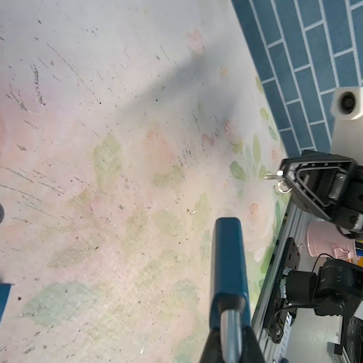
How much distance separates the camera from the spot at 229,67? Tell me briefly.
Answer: Maybe 41.6 cm.
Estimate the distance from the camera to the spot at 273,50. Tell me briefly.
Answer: Depth: 51.4 cm.
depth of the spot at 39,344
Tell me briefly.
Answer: About 20.1 cm.
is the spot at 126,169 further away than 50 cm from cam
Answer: No.
